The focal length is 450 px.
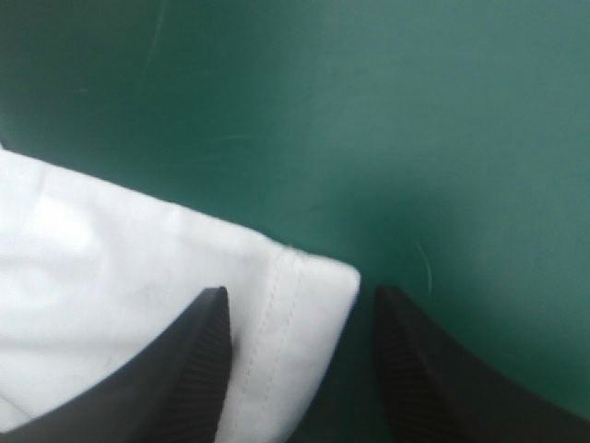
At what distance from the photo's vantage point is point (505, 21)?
0.122 meters

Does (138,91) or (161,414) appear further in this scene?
(138,91)

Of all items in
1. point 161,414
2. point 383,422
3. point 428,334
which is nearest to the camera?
point 161,414

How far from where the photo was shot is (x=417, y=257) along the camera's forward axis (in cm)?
12.5

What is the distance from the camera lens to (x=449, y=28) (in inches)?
4.93

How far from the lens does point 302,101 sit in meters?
0.133

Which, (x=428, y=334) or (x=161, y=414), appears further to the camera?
(x=428, y=334)

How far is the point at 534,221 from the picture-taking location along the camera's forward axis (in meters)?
0.119

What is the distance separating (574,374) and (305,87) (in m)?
0.104

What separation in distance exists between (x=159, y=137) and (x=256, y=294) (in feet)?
0.190

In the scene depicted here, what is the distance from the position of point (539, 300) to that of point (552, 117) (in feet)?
0.155

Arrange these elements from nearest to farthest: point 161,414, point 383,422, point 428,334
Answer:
1. point 161,414
2. point 428,334
3. point 383,422

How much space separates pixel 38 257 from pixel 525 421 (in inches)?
5.18

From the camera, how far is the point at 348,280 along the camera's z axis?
122mm

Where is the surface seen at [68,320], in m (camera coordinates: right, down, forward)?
(-0.066, 0.035, 0.134)

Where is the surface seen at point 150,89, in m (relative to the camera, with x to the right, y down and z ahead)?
(-0.045, -0.035, 0.143)

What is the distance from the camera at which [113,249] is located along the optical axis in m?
0.136

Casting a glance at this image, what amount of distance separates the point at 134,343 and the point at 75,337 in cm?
1.8

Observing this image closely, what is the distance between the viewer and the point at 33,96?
0.152 meters

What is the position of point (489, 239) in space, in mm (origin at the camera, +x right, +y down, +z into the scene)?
(52, 10, 121)

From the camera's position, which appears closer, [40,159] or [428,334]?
[428,334]

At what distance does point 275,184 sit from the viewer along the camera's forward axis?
13.4 centimetres

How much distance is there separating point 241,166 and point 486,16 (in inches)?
3.10
